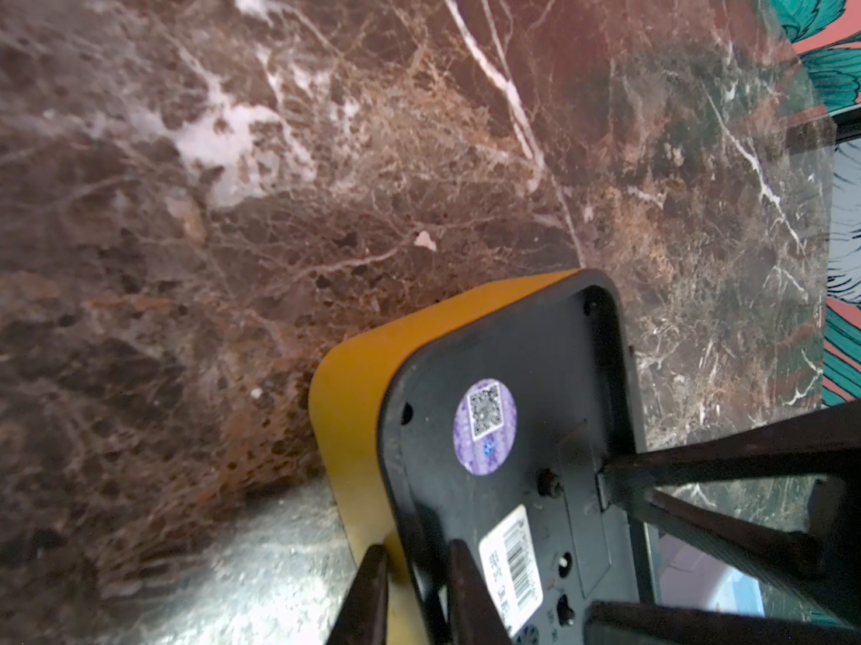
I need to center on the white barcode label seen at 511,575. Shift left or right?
right
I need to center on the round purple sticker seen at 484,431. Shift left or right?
right
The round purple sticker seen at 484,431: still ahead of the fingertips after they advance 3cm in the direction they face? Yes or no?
No
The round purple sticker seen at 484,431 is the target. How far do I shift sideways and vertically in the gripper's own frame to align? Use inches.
right 0.7 and up 0.9
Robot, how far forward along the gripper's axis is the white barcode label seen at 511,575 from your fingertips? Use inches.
0.3
